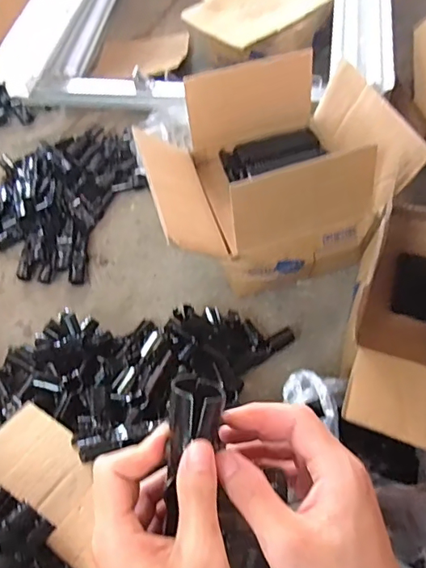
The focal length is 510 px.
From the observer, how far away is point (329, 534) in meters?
0.255

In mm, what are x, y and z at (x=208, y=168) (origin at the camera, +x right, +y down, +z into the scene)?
(-14, -246, 1146)

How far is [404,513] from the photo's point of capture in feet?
2.371

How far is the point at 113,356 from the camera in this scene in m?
0.883

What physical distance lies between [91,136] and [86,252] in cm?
35.6

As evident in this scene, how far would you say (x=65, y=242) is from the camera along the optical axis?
1.087 m

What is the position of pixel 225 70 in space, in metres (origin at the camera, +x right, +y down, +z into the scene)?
(0.023, -0.420, 1.067)

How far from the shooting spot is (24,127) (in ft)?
4.601

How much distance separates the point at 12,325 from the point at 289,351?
56.0cm

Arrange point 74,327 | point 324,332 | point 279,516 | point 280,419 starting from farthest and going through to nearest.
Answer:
point 324,332
point 74,327
point 280,419
point 279,516

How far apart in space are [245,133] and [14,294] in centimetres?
59.6

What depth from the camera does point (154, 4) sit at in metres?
1.807

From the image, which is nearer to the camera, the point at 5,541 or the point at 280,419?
the point at 280,419

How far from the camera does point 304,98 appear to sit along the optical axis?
109.7 centimetres

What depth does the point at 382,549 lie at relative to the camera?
0.262 meters

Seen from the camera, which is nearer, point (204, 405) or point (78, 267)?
point (204, 405)

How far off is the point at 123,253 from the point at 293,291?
0.374m

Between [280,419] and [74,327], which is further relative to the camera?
[74,327]

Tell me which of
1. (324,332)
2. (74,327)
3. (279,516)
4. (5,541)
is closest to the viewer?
(279,516)

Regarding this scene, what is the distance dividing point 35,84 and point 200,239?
0.649 meters

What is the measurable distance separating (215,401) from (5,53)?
1.255 meters

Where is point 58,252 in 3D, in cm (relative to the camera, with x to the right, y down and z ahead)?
(-33.0, -6.0, 107.8)

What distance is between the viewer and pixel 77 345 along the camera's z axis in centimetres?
87.5
